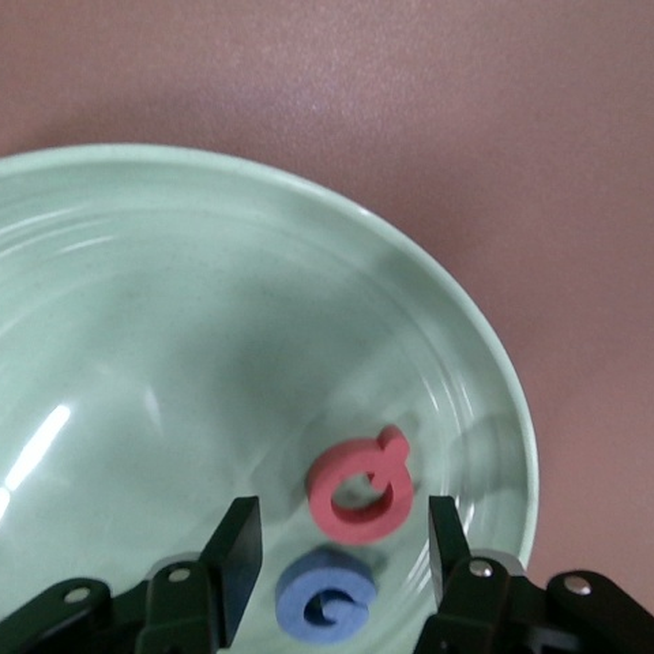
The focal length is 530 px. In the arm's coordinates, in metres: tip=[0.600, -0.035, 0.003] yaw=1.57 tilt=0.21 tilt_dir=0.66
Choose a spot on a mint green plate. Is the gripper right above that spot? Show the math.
Mint green plate: at (170, 323)
Where the gripper would land: (343, 521)
Offset right in the picture ≈ -0.045 m
Offset up in the picture ≈ 0.065 m
Picture right, in the arm's axes = (cos(yaw), sin(yaw)) = (cos(1.57), sin(1.57)) = (0.001, 1.000)
Picture up, in the arm's axes = (-sin(yaw), cos(yaw)) = (-1.000, 0.001)
Move = offset right × picture right + offset up × picture up = -0.045 × (0.001, 1.000) + 0.065 × (-1.000, 0.001) = (-0.065, -0.045) m
Target = tip + move = (0.600, -0.035) + (-0.065, -0.045) = (0.535, -0.080) m
Length of the move = √((-0.065)² + (-0.045)²) = 0.079 m
Lined up (within 0.02 m)? 0.079 ≥ 0.02, so no
